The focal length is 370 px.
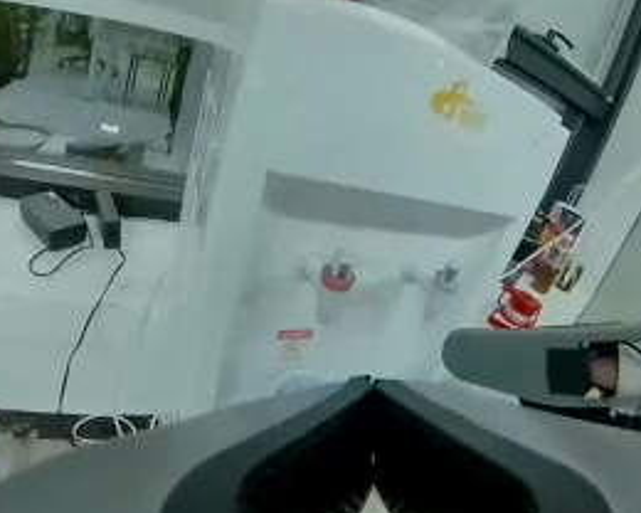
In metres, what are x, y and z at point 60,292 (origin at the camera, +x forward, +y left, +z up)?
(0.550, 0.417, -0.066)

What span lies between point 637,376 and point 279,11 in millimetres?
243

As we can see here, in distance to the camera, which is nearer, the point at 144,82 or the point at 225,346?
the point at 225,346

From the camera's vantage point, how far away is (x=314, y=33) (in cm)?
18.1

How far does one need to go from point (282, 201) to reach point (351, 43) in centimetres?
12.3

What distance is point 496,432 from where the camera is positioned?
0.239ft

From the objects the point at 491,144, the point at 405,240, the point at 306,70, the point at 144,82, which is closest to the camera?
the point at 306,70

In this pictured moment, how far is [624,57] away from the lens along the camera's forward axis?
0.988m

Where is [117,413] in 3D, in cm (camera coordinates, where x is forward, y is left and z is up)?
(69.1, 40.4, -31.5)

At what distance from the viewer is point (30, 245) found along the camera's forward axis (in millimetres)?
595

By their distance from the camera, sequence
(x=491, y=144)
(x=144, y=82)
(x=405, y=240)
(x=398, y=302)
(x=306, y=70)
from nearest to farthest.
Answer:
(x=306, y=70), (x=491, y=144), (x=405, y=240), (x=398, y=302), (x=144, y=82)

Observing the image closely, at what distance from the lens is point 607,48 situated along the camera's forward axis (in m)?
1.012

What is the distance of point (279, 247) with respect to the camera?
0.962 feet

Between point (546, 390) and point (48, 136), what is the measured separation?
1.115 meters

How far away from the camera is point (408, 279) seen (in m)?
0.366

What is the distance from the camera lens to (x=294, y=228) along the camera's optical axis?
28.8 cm

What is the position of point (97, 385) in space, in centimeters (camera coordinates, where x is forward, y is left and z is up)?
(63.5, 40.8, -24.2)

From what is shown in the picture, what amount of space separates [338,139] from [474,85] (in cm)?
10.6

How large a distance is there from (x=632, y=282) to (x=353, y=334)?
1.266m

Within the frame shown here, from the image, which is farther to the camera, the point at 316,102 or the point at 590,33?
the point at 590,33

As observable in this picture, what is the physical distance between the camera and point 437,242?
0.349 m

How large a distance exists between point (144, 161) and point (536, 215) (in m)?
1.145

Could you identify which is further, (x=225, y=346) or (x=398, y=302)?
(x=398, y=302)
